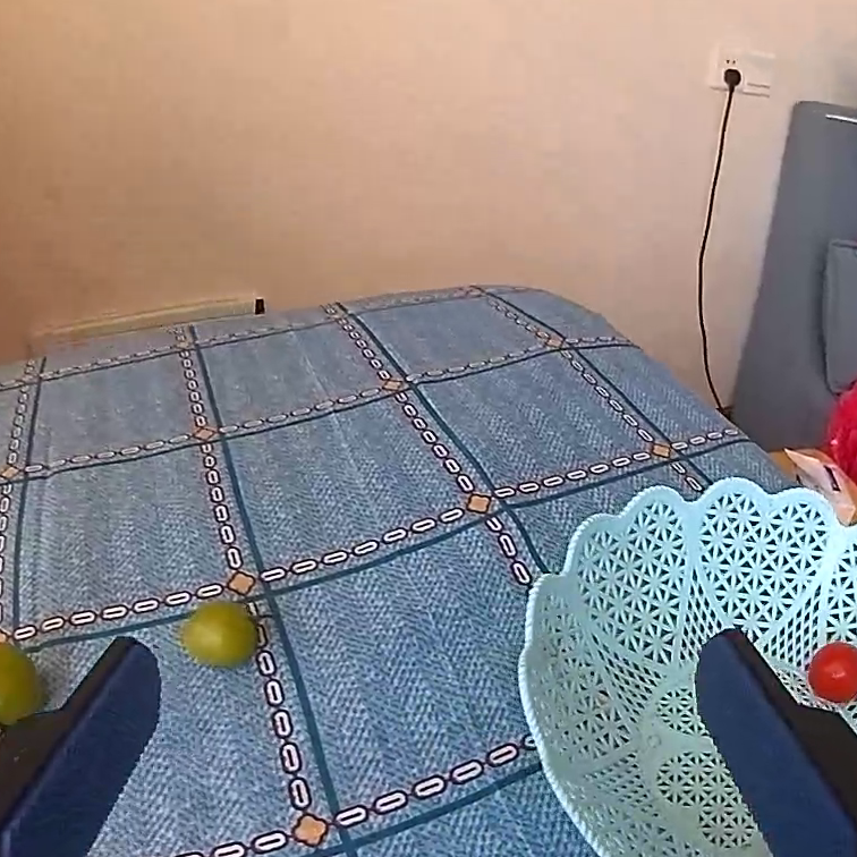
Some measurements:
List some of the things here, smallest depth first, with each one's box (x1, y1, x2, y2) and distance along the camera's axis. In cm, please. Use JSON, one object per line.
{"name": "green lime", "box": [178, 601, 258, 667], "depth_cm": 27.5}
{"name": "white wall socket", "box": [707, 46, 775, 97], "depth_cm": 119.6}

